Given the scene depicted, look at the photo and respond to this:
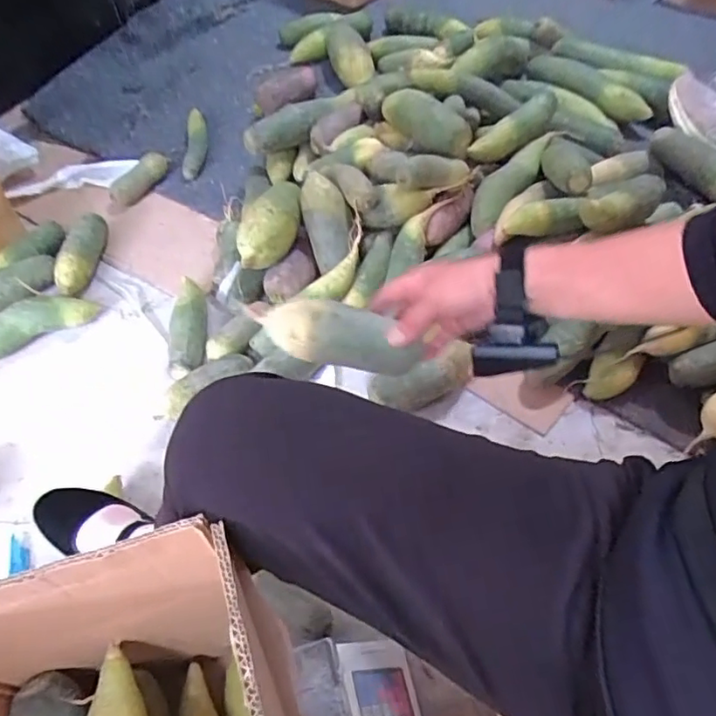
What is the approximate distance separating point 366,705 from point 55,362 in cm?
74.0

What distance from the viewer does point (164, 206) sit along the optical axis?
1.195m

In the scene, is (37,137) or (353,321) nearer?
(353,321)

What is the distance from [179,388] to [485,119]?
0.784 meters

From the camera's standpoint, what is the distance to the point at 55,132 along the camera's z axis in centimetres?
139.3

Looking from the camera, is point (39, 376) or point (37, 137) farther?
point (37, 137)

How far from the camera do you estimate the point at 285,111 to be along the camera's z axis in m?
1.102

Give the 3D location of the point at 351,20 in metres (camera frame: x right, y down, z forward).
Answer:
(-0.015, -0.826, 1.494)

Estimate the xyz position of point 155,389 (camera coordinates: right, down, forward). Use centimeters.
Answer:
(-31.9, 5.1, 92.4)

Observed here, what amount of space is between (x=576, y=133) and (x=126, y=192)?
2.902 ft

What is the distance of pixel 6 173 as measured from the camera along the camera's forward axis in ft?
4.269

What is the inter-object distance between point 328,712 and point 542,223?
71.3cm

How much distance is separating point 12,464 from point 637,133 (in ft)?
4.070

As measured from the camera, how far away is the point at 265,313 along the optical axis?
575 mm

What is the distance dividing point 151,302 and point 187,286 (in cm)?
11.1

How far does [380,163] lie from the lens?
1017mm

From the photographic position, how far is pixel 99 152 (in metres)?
1.344

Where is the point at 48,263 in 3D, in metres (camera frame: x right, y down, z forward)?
(-0.551, -0.167, 1.057)

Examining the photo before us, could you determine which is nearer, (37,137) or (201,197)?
(201,197)

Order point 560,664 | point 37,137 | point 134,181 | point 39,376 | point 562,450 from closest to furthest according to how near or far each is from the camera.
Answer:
point 560,664, point 562,450, point 39,376, point 134,181, point 37,137

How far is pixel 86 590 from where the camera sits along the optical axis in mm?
361

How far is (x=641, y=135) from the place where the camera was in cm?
115.8

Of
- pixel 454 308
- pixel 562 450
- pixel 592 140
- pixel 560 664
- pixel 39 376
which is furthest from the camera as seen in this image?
pixel 592 140
